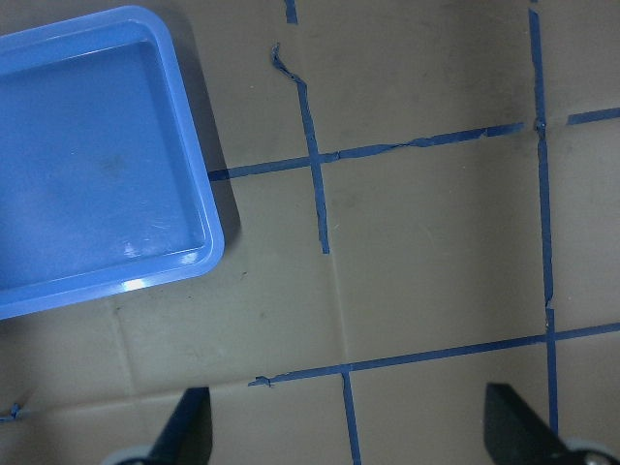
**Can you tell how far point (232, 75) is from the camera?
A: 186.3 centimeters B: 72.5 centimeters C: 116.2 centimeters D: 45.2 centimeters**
D

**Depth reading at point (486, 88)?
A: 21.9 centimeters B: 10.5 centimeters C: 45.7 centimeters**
C

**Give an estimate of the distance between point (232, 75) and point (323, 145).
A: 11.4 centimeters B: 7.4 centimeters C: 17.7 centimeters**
A

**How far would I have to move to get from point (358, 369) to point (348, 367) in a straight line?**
1.3 centimeters.

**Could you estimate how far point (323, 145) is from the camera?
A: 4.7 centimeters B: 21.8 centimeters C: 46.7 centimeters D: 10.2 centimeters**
C

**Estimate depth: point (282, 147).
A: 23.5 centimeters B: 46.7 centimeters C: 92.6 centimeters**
B

